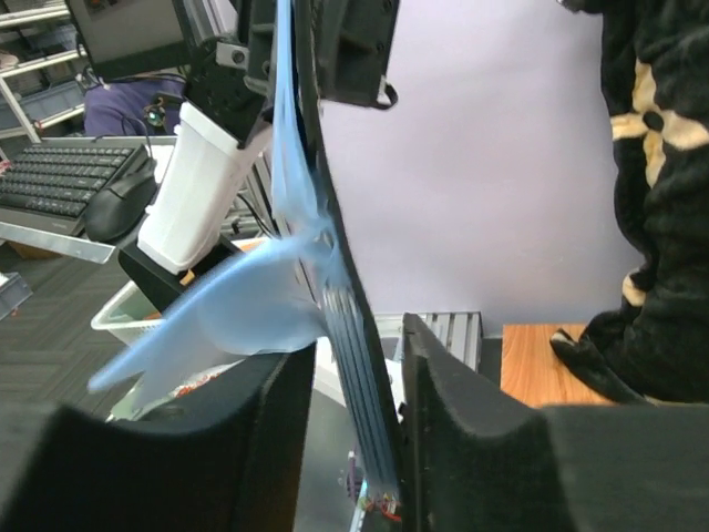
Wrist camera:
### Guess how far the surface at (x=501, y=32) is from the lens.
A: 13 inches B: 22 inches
B

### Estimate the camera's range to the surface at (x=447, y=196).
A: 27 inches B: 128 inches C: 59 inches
A

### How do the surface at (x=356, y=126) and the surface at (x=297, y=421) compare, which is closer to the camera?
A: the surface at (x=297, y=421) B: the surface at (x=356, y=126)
A

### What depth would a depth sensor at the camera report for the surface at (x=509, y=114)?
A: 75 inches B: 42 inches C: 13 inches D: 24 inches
D

